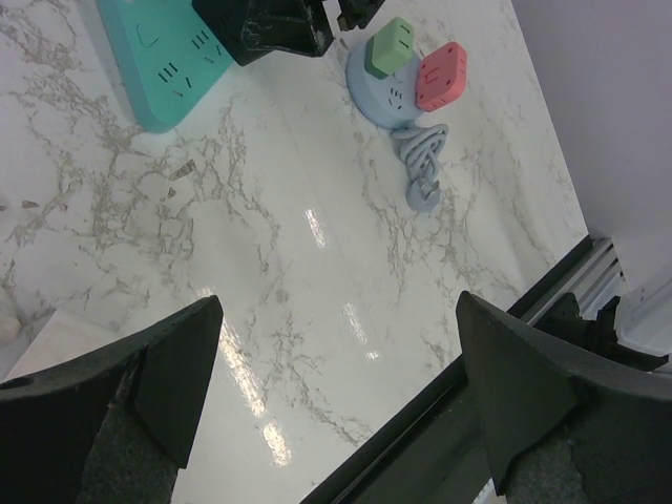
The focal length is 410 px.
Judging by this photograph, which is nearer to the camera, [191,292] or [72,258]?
[72,258]

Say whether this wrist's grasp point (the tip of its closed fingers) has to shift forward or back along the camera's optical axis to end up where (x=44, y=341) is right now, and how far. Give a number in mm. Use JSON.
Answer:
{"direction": "forward", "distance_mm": 93}

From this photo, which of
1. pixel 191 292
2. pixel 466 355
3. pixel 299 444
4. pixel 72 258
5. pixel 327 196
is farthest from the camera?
pixel 327 196

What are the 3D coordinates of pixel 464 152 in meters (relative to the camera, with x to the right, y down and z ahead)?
(0.164, -0.135, 0.549)

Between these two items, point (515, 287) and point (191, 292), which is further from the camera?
point (515, 287)

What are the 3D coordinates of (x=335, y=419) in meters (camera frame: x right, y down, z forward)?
(-0.006, 0.156, 0.386)

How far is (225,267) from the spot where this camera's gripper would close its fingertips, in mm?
217

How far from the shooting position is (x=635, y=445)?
5.9cm

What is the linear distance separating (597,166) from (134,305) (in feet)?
2.573

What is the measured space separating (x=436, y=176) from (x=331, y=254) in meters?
0.191

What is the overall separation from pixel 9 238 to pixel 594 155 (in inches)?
33.14

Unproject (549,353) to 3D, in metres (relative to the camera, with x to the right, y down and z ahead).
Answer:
(0.046, 0.022, 0.091)

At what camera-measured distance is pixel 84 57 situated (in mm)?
302

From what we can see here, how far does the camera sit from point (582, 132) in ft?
2.424

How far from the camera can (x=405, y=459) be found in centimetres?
42.4

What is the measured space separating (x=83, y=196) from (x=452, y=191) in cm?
40.1

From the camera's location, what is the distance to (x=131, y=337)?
0.340 ft

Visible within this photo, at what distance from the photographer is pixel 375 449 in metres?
0.409

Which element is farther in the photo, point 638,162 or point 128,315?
point 638,162

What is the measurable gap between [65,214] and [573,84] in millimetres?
789

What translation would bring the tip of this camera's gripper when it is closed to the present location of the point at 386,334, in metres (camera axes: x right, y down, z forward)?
(0.049, 0.067, 0.285)

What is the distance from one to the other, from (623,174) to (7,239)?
85.6 cm

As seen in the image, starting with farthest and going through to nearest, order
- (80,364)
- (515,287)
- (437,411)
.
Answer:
(515,287), (437,411), (80,364)

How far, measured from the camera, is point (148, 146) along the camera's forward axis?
1.051 feet

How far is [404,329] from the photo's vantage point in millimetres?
449

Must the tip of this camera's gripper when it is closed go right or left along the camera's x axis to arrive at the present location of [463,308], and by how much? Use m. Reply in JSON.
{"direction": "right", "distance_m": 0.043}

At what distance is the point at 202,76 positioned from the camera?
1.042 ft
